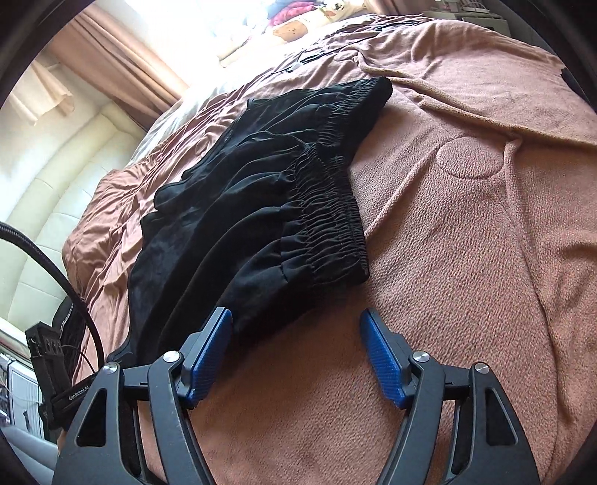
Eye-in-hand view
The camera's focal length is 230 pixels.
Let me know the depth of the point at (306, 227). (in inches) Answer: About 5.7 inches.
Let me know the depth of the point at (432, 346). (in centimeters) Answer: About 9.7 centimeters.
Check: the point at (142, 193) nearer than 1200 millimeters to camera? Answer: Yes.
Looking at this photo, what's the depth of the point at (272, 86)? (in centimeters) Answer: About 43.0 centimeters.
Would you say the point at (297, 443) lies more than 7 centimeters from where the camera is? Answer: Yes.
